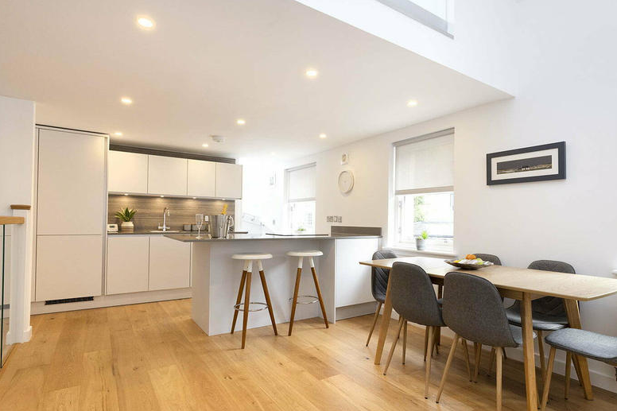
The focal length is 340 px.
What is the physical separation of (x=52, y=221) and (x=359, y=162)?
395 centimetres

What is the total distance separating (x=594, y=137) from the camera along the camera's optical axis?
247 centimetres

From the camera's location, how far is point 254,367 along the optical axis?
2700 mm

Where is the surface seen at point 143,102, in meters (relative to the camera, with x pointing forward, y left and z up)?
(3.60, 1.60, 0.99)

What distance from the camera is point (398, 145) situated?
14.4 feet

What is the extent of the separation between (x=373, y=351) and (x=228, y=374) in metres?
1.26

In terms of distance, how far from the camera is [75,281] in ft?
14.8

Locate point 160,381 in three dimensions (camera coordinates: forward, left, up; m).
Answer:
(2.50, 1.06, -1.27)

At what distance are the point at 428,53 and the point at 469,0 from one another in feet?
2.78

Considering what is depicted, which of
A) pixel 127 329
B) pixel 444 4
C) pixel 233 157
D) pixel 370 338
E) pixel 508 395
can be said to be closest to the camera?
pixel 508 395

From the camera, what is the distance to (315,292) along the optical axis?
161 inches

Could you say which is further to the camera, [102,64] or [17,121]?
[17,121]

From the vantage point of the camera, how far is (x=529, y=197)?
287cm

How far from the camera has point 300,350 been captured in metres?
3.06

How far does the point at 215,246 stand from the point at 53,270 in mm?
2330

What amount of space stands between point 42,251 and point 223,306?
246 cm

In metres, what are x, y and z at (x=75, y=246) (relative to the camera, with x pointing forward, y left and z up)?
(4.53, 2.89, -0.53)

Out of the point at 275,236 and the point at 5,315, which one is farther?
the point at 275,236

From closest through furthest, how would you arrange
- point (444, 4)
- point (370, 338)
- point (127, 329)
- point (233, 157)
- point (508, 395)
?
point (508, 395) < point (444, 4) < point (370, 338) < point (127, 329) < point (233, 157)

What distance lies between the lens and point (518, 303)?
2.68 meters

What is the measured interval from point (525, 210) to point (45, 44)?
3821 mm

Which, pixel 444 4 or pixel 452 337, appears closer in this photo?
pixel 444 4

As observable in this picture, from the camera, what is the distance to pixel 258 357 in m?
2.91
